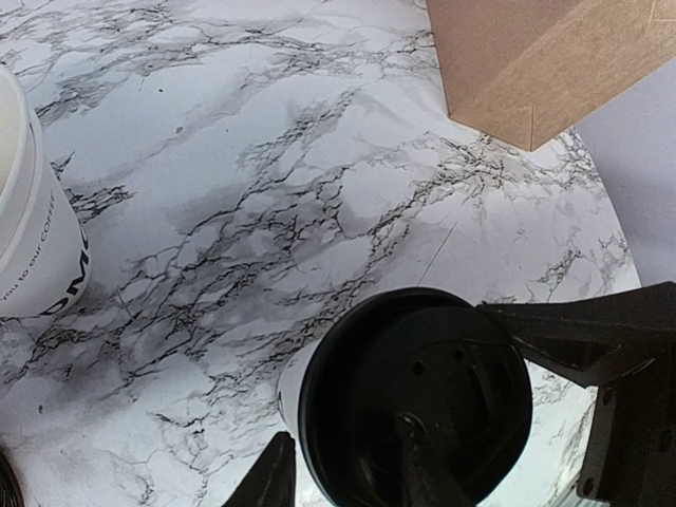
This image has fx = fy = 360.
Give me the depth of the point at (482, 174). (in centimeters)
31.1 centimeters.

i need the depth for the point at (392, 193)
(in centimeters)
26.5 centimeters.

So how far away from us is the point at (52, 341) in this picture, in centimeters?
15.6 centimeters.

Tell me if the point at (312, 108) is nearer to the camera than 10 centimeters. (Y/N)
N.

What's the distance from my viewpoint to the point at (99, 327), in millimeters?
170 millimeters.

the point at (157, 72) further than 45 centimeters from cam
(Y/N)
N.

